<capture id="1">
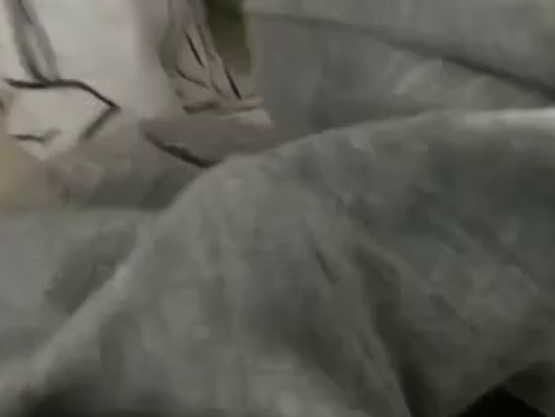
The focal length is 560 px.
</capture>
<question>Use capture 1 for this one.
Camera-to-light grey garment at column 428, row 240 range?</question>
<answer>Approx. 7.5 centimetres</answer>
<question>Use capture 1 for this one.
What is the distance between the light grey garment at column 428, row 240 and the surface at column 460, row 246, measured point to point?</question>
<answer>Approx. 0.4 centimetres</answer>
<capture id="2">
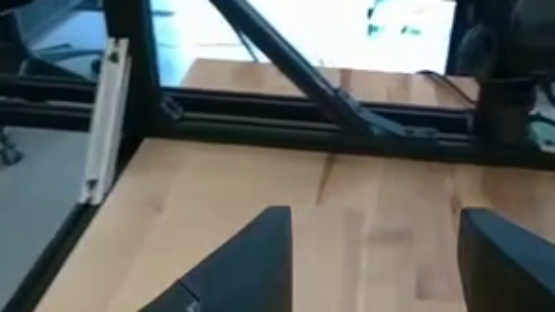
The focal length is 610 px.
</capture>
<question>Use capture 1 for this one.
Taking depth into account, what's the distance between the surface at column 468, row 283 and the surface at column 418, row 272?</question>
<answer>Approx. 0.7 centimetres</answer>
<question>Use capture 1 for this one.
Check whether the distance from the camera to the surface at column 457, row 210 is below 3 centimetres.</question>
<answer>No</answer>
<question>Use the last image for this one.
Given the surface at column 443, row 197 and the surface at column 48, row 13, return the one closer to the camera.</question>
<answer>The surface at column 443, row 197</answer>
